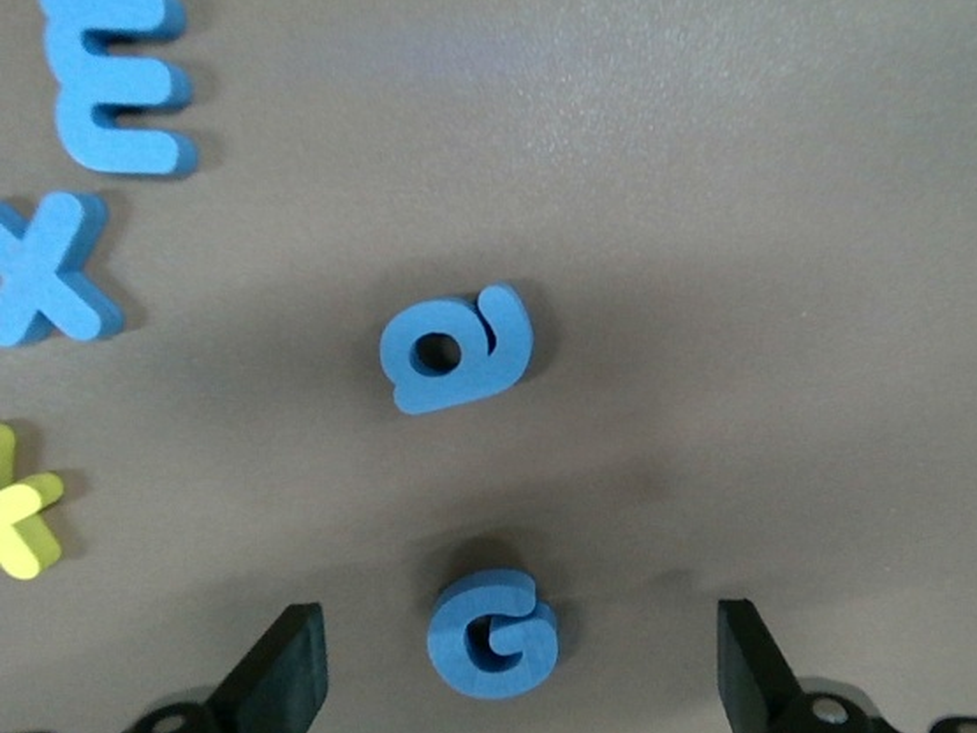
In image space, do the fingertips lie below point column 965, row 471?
Yes
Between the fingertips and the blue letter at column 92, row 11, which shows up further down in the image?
The fingertips
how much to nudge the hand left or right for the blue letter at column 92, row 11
Left 3.2 in
